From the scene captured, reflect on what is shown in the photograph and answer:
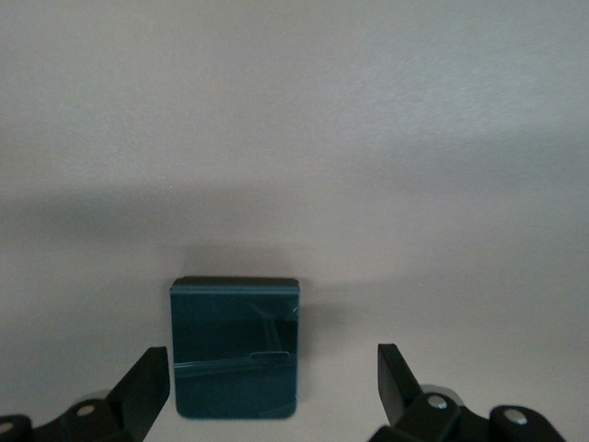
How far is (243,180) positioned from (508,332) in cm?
18.3

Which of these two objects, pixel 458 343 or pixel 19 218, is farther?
pixel 458 343

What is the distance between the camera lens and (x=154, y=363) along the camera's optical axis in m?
0.135

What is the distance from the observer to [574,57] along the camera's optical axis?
0.187 meters

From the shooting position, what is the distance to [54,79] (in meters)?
0.182

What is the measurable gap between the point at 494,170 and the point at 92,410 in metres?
0.211

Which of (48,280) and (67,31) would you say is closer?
(67,31)

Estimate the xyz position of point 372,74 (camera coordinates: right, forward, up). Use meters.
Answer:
(0.040, 0.186, 0.078)

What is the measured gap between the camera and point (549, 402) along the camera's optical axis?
0.225 m

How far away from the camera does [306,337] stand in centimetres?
21.3

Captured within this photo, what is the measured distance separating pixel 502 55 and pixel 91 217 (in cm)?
23.8

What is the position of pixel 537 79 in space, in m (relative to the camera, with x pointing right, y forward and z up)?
(0.129, 0.188, 0.076)

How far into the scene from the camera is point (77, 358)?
0.210 metres

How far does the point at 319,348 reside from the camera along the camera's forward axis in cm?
21.5

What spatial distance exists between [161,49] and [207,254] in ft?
0.363

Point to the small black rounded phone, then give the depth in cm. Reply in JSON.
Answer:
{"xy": [235, 348], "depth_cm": 19.5}

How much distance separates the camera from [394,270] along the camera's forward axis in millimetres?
206
